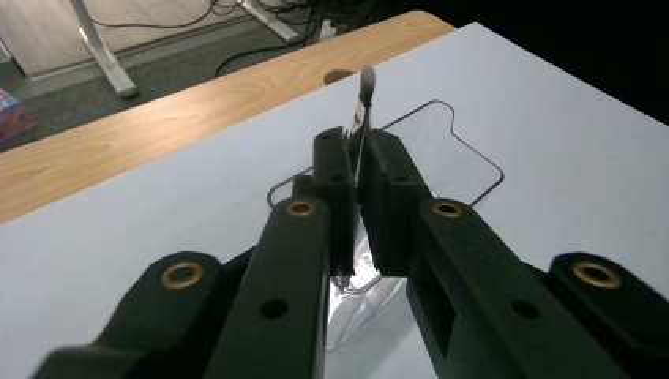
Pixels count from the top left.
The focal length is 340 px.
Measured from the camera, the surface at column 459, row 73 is forty-two centimetres away.
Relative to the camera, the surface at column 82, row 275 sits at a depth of twenty-two centimetres.
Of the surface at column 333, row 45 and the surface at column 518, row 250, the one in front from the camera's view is the surface at column 518, row 250.
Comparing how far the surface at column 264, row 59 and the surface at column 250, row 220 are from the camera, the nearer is the surface at column 250, row 220.
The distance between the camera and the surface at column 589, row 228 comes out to twenty-nine centimetres.
